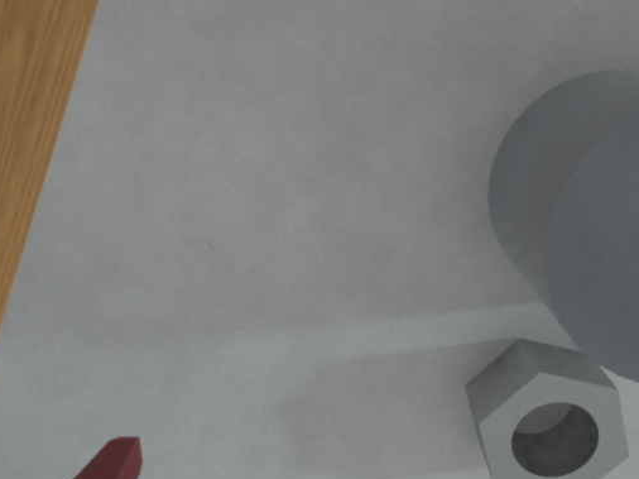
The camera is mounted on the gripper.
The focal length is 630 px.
[INFO] farther one between the nut @ (x=555, y=449) and the cylinder @ (x=635, y=220): nut
[INFO] farther one between the spot at pixel (x=570, y=166) and the spot at pixel (x=547, y=82): spot at pixel (x=547, y=82)
[INFO] farther one between the spot at pixel (x=245, y=15) and the spot at pixel (x=318, y=341): spot at pixel (x=318, y=341)
[INFO] farther one between the spot at pixel (x=467, y=124) and the spot at pixel (x=179, y=422): spot at pixel (x=179, y=422)
[INFO] depth of the spot at pixel (x=486, y=278) (mm): 150
[INFO] the nut @ (x=555, y=449) / the cylinder @ (x=635, y=220) distance (mm): 78
